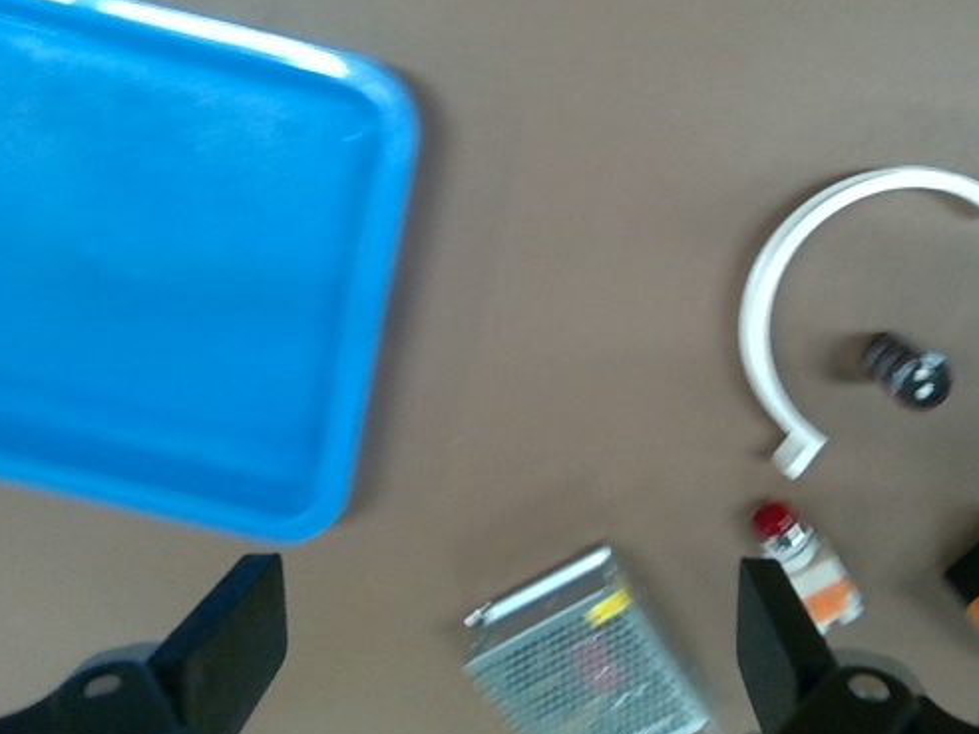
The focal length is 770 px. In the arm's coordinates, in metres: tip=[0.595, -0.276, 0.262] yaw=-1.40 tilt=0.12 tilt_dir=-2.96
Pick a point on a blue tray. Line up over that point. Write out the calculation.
Blue tray: at (162, 191)
Going straight down, the gripper lands at: (540, 323)
Gap right in the picture ~ -0.199 m
Gap up in the picture ~ 0.075 m
Picture right, in the arm's axes = (cos(yaw), sin(yaw)) = (cos(-1.40), sin(-1.40)) = (0.170, -0.985)
Picture up, in the arm's axes = (-sin(yaw), cos(yaw)) = (0.985, 0.170)
Move = gap right * picture right + gap up * picture up = -0.199 * (0.170, -0.985) + 0.075 * (0.985, 0.170) = (0.040, 0.209) m
Target = tip + move = (0.595, -0.276) + (0.040, 0.209) = (0.635, -0.067) m
Distance to move = sqrt(0.040**2 + 0.209**2) = 0.213 m
Lined up before moving (within 0.02 m)? 0.213 >= 0.02, so no
